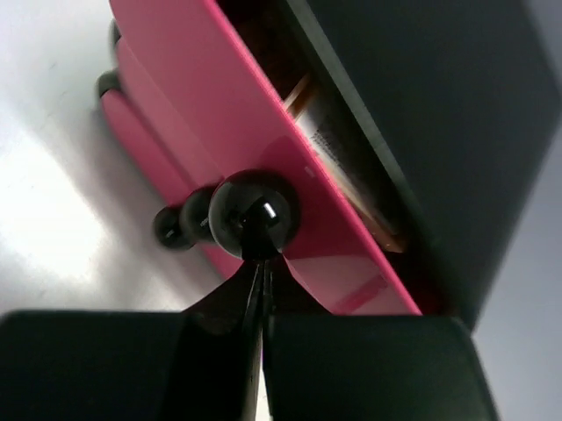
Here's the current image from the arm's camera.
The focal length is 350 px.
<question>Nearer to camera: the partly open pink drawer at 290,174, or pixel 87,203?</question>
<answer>the partly open pink drawer at 290,174</answer>
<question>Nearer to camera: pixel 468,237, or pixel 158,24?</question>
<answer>pixel 158,24</answer>
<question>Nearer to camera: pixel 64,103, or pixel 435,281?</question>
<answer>pixel 435,281</answer>
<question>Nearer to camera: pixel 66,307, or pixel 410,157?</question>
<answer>pixel 410,157</answer>
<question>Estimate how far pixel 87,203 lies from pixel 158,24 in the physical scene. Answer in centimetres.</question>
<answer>15.2 centimeters</answer>
